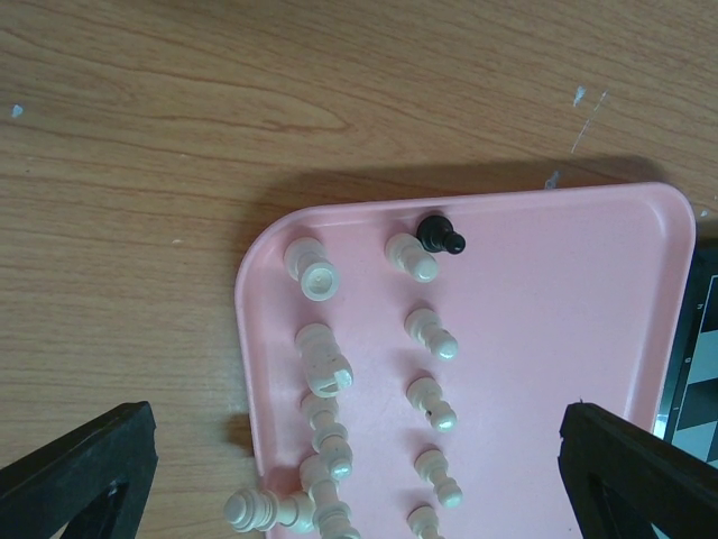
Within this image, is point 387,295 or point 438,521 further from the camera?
point 438,521

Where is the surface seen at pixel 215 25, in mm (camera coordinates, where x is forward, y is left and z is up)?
(146, 46, 82)

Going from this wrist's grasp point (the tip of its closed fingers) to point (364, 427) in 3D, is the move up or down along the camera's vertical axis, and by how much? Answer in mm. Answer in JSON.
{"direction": "down", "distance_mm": 39}

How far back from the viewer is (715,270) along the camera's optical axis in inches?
8.71

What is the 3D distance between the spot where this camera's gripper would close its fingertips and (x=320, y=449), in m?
0.083

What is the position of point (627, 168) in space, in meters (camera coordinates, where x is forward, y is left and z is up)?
(0.208, -0.131, 0.049)

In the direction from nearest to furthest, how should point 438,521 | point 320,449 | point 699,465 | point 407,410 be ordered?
point 699,465
point 320,449
point 407,410
point 438,521

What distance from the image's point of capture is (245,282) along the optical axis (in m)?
0.161

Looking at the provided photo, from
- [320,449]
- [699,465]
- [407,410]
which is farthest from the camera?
[407,410]

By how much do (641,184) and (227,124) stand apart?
7.10 inches

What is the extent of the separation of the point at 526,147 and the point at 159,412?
19.2 centimetres

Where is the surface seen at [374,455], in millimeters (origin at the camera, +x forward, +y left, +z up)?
(215, -10, -90)

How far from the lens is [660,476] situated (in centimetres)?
6.5

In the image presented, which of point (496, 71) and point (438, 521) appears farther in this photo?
point (438, 521)

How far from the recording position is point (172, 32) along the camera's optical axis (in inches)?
5.62

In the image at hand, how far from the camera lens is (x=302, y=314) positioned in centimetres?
18.3

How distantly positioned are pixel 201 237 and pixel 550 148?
6.02 inches

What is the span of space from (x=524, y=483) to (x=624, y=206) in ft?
0.532

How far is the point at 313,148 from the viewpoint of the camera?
0.545ft

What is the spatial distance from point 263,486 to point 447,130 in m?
0.170

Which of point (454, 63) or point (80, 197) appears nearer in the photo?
point (80, 197)

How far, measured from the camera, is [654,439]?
7.3cm

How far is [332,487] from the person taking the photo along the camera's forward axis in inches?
7.53

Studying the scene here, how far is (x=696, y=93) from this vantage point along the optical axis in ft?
0.674

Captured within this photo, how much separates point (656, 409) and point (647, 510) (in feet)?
0.721

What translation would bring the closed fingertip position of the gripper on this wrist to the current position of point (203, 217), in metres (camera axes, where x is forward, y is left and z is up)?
(0.068, 0.057, 0.055)

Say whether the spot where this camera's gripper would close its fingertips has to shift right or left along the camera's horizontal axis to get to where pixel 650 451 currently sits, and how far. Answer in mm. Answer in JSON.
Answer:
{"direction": "right", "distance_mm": 46}
